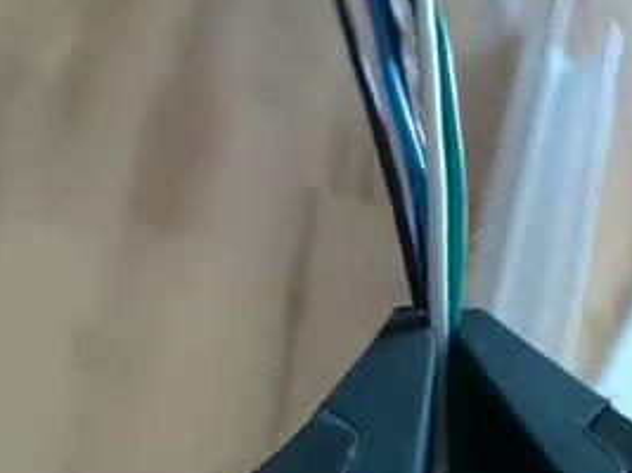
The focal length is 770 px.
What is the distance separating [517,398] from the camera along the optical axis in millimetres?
75

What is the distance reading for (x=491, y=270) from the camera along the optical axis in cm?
45.2

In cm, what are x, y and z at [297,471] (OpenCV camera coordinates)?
(-0.1, 1.9, 6.2)

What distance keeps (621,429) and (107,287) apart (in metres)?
0.319

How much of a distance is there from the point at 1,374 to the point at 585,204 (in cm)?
36.4

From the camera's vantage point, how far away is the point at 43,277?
35.3 cm

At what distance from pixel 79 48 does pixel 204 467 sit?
0.712 feet

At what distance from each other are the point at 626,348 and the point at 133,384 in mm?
296

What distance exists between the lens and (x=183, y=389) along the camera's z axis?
1.180ft

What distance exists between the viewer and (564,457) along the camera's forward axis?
0.063m

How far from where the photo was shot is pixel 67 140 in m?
0.379

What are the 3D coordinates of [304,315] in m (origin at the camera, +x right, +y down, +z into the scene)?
(-0.005, 0.040, 0.396)

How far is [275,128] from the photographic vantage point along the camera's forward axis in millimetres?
427

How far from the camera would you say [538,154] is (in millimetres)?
499

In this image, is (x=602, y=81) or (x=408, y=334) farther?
(x=602, y=81)

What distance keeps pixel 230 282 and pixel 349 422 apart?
320 millimetres

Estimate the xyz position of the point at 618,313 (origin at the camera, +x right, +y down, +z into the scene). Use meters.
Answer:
(0.196, 0.050, 0.480)

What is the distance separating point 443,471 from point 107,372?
278 mm

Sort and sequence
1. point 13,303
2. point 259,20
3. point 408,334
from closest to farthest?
point 408,334
point 13,303
point 259,20

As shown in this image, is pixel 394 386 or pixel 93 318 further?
pixel 93 318

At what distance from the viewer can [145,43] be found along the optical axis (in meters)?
0.414

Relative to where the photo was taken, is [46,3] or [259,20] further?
[259,20]

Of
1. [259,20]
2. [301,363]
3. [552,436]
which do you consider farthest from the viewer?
[259,20]
